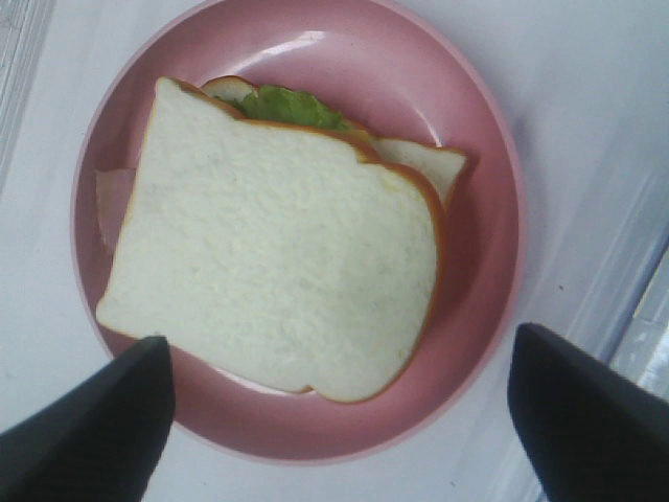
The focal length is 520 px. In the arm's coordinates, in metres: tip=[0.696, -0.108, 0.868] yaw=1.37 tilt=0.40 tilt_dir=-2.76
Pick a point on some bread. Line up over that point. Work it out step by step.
Bread: pixel (279, 251)
Where the gripper would land: (375, 310)
Error right in the image ≈ -0.037 m
Error up in the image ≈ 0.021 m
Image right, in the arm's axes = (cos(yaw), sin(yaw)) = (cos(1.37), sin(1.37)) = (0.199, 0.980)
Image up, in the arm's axes = (-sin(yaw), cos(yaw)) = (-0.980, 0.199)
Move = error right * image right + error up * image up = -0.037 * (0.199, 0.980) + 0.021 * (-0.980, 0.199) = (-0.028, -0.032) m
Goal = tip + move = (0.696, -0.108) + (-0.028, -0.032) = (0.668, -0.140) m
Length of the move = sqrt((-0.028)^2 + (-0.032)^2) = 0.043 m
Already lined up (within 0.02 m)? 0.043 >= 0.02, so no
